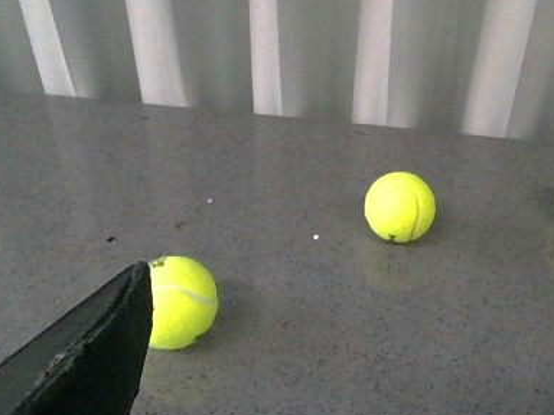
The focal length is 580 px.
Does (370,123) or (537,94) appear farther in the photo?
(370,123)

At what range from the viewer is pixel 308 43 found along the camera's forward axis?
2.308 ft

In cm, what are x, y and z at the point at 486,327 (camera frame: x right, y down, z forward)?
(17.0, 9.8, 46.0)

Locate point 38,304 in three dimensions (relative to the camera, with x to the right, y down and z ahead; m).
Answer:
(-0.191, 0.077, 0.487)

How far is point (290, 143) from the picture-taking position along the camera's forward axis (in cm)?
71.9

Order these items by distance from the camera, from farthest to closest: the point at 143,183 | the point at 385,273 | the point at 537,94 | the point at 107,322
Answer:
1. the point at 537,94
2. the point at 143,183
3. the point at 385,273
4. the point at 107,322

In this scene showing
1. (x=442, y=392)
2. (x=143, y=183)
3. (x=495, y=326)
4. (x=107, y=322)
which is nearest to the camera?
(x=107, y=322)

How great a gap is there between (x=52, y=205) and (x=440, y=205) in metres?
0.399

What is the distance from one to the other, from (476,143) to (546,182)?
11.0cm

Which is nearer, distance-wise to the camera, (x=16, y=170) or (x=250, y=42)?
(x=16, y=170)

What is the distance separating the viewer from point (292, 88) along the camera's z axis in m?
0.739

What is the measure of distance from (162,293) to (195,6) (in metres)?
0.425

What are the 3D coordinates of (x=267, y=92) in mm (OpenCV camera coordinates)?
(-12, -151, 753)

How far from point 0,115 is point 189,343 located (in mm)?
491

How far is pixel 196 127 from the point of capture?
2.461ft

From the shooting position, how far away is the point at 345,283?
506 mm

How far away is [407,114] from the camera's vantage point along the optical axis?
0.735 metres

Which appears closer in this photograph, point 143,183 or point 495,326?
point 495,326

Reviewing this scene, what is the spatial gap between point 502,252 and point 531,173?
17.1 cm

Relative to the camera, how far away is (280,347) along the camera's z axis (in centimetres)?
44.7

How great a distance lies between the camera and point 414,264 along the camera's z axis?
52.5cm

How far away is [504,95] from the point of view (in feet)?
2.248

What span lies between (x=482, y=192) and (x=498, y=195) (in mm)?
17
